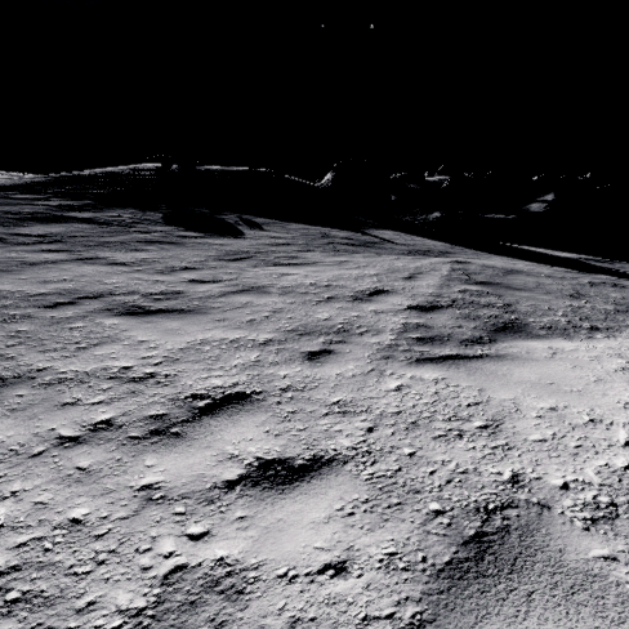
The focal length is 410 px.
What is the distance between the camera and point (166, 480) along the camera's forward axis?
2.41 meters

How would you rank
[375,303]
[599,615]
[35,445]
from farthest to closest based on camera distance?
[375,303]
[35,445]
[599,615]

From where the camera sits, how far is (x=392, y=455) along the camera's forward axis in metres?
2.55

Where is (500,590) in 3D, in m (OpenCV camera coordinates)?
(0.75, 1.10, 1.61)

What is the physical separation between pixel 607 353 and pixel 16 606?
16.9 feet

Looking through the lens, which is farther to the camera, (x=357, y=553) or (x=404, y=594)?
(x=357, y=553)

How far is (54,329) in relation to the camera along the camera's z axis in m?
5.15

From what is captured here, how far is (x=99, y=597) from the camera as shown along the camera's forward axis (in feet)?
5.55

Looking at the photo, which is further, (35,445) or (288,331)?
(288,331)

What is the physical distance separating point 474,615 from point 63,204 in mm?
17490

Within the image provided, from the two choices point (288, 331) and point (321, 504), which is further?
point (288, 331)

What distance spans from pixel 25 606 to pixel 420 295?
5.95 metres

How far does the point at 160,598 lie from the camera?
168 centimetres

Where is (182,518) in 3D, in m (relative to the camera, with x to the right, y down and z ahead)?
(-0.67, 1.05, 2.11)

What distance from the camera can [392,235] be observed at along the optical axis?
670 inches

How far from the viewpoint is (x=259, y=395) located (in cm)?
346

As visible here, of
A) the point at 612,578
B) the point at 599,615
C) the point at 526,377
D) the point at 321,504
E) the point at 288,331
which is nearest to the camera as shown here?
the point at 599,615

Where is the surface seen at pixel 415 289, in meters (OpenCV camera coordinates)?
(1.75, -0.43, 7.06)

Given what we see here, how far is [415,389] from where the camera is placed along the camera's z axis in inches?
136

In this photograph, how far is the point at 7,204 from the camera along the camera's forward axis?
14496 mm

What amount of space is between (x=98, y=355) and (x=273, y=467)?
9.06 feet

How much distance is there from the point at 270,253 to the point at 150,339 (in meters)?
6.24

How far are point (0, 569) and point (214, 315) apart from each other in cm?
407
